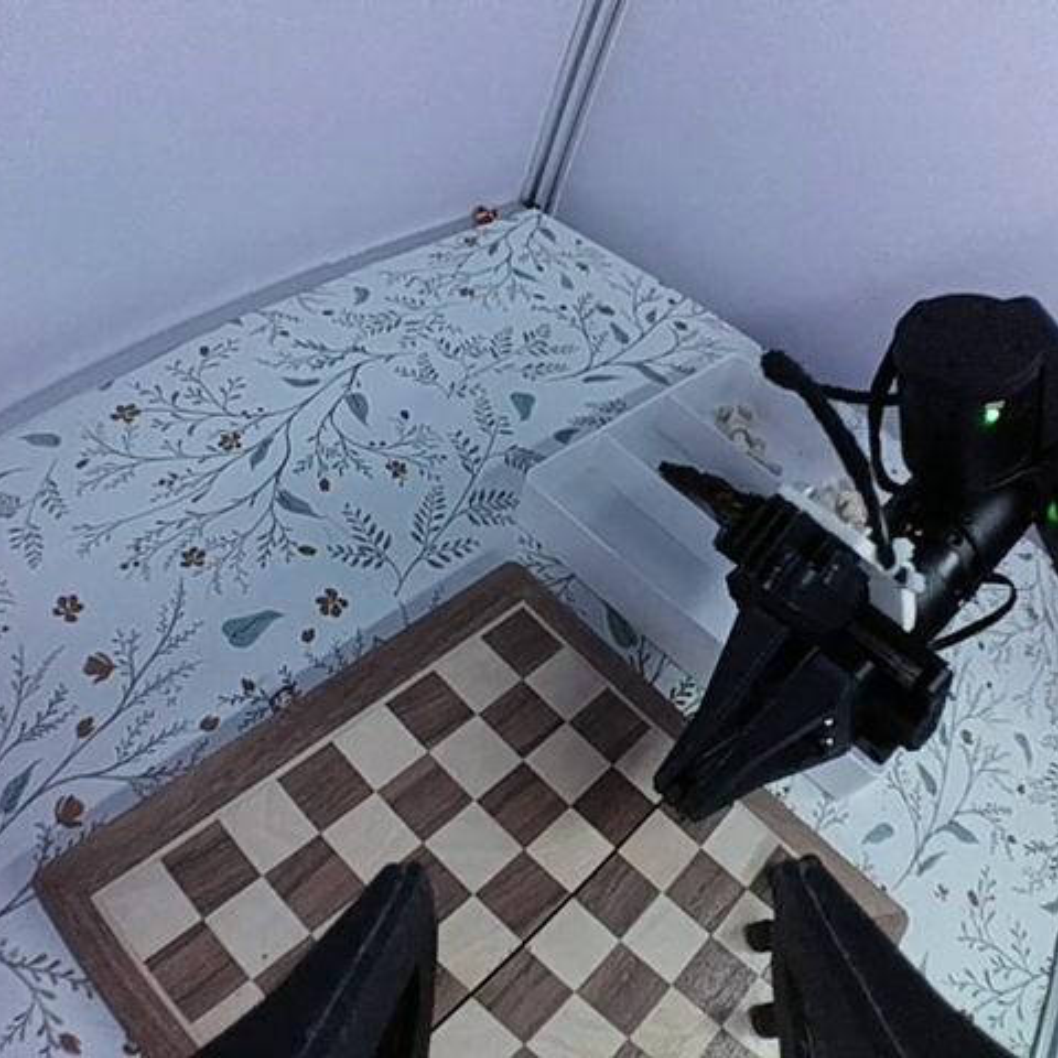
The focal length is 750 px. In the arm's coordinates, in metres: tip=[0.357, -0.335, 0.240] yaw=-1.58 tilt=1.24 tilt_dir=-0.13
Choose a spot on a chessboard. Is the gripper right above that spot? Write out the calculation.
Chessboard: pixel (488, 750)
Going straight down, the gripper lands at: (419, 1025)
Gap right in the image ≈ 0.015 m
Gap up in the image ≈ 0.123 m
Image right, in the arm's axes = (cos(yaw), sin(yaw)) = (cos(-1.58), sin(-1.58)) = (-0.009, -1.000)
Image up, in the arm's axes = (-sin(yaw), cos(yaw)) = (1.000, -0.009)
Move = gap right * image right + gap up * image up = 0.015 * (-0.009, -1.000) + 0.123 * (1.000, -0.009) = (0.123, -0.016) m
New position = tip + move = (0.357, -0.335) + (0.123, -0.016) = (0.480, -0.351) m
Length of the move = sqrt(0.123^2 + (-0.016)^2) = 0.124 m
Lined up (within 0.02 m)? 0.124 >= 0.02, so no
